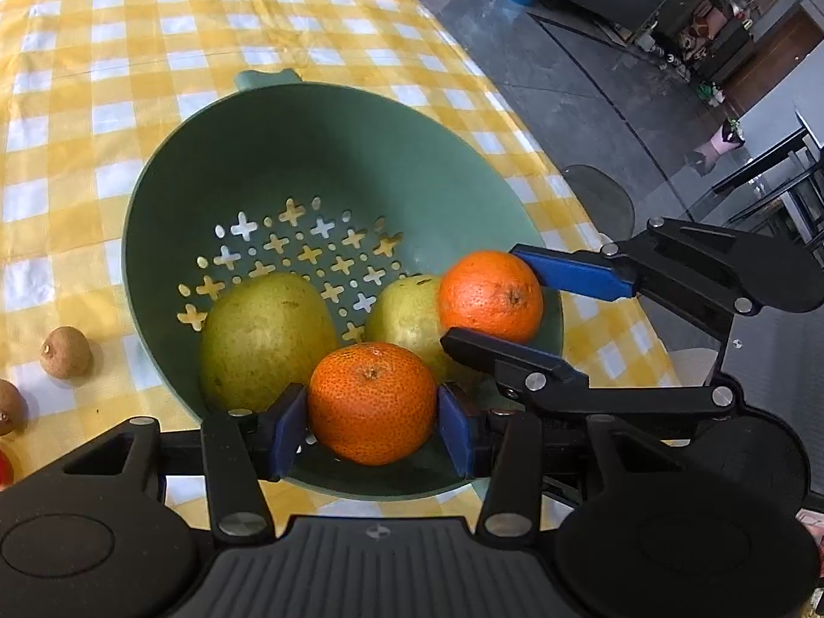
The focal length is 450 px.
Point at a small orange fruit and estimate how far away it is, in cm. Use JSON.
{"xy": [369, 393], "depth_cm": 13.6}
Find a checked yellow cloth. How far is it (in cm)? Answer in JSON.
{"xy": [33, 103], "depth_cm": 22.7}
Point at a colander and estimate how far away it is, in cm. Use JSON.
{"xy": [342, 188], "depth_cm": 26.9}
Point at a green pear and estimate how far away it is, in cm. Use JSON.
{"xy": [265, 336], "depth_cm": 16.6}
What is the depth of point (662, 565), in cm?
4.4
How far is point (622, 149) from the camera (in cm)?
157.0
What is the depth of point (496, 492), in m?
0.069
